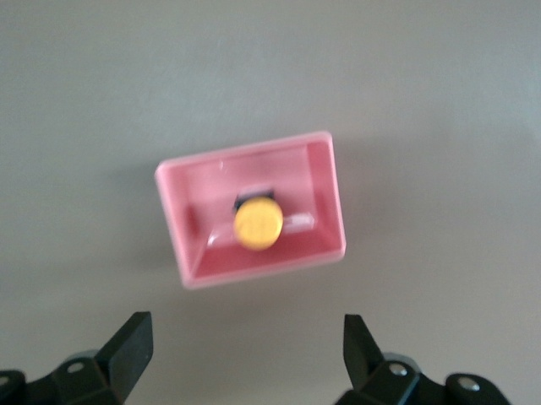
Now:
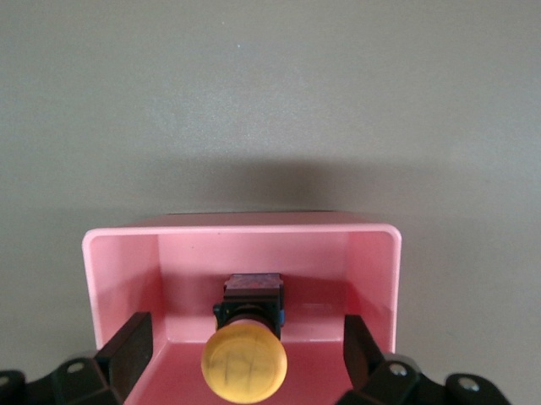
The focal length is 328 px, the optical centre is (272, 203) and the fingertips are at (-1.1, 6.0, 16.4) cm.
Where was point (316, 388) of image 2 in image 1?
[302, 247]
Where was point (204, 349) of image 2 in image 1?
[236, 218]
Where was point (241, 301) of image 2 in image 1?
[250, 196]
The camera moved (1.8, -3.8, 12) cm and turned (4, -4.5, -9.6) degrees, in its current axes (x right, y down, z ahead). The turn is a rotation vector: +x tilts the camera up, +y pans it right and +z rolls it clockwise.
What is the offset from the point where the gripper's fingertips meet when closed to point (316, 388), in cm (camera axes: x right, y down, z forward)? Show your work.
In image 1: (302, 247)
Lens distortion: small
Corrected for the turn = (302, 247) rotated by (-4, 4.5, 9.6) degrees = (319, 278)
Parallax in y = 278 - 388 = -110 px
Pixels from centre = 278 - 203 = 75 px
Depth = (focal length × move down - pixels from centre × move ahead) / parallax = (328 × (-3.8) - 75 × 12) / (-110) = (-1246.4 - 900) / (-110) = -2146.4 / (-110) = 19.5 cm
Right of the camera = (x - centre x) × depth / focal length = (316 - 272) × 19.5 / 328 = 2.6 cm
Down from the camera = (y - centre y) × depth / focal length = (388 - 203) × 19.5 / 328 = 11.0 cm
Offset = (right, down, depth) - fingertips = (2.6, 11.0, 19.5) - (-1.1, 6.0, 16.4) = (3.7, 5.0, 3.1) cm
Between the fingers? no
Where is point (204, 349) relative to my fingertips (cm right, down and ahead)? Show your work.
In image 1: (236, 218)
Lens distortion: small
Corrected for the turn = (236, 218) rotated by (-4, 4.5, 9.6) degrees = (258, 237)
Parallax in y = 237 - 349 = -112 px
Pixels from centre = 237 - 203 = 34 px
Depth = (focal length × move down - pixels from centre × move ahead) / parallax = (328 × (-3.8) - 34 × 12) / (-112) = (-1246.4 - 408) / (-112) = -1654.4 / (-112) = 14.8 cm
Right of the camera = (x - centre x) × depth / focal length = (204 - 272) × 14.8 / 328 = -3.1 cm
Down from the camera = (y - centre y) × depth / focal length = (349 - 203) × 14.8 / 328 = 6.6 cm
Offset = (right, down, depth) - fingertips = (-3.1, 6.6, 14.8) - (-1.1, 6.0, 16.4) = (-2.0, 0.6, -1.6) cm
Between the fingers? maybe
